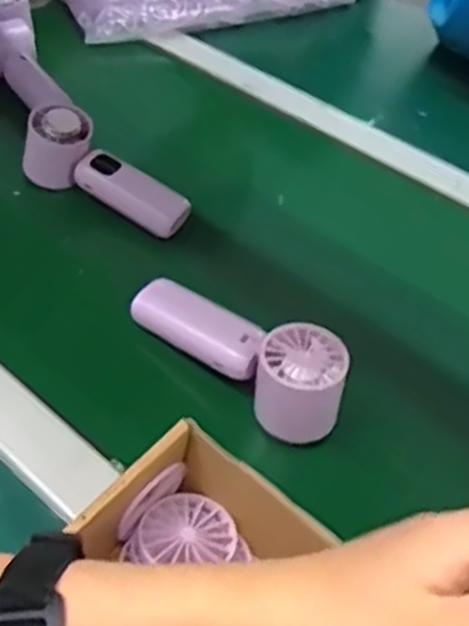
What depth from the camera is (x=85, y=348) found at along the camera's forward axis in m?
1.122

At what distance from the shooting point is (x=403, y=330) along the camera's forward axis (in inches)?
49.68

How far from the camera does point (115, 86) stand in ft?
3.168

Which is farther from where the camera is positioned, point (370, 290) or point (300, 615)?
point (370, 290)

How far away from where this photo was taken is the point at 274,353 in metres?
0.475

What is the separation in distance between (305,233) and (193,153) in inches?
9.13

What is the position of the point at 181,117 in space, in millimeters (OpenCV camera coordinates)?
(-85, -319, 1156)

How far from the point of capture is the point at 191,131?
1188 millimetres

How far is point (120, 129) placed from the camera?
3.524 feet

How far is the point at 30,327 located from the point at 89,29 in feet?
1.534

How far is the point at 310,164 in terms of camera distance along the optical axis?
120.4 centimetres

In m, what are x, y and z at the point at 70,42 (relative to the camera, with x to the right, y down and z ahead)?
(-0.199, -0.331, 0.844)

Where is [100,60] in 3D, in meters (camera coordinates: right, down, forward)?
(-0.172, -0.326, 0.897)

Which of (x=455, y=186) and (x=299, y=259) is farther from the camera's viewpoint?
(x=299, y=259)

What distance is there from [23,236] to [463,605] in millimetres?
806

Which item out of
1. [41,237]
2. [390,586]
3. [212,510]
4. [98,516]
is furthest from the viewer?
[41,237]

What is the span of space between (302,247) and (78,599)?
1.010m

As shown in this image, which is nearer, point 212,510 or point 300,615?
point 300,615

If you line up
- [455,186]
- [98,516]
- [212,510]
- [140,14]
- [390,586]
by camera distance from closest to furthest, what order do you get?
[390,586] < [98,516] < [212,510] < [455,186] < [140,14]

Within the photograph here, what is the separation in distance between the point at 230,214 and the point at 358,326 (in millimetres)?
287

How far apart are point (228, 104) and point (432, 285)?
44.3 cm

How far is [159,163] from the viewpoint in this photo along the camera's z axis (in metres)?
1.209

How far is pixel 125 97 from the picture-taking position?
1.008 m
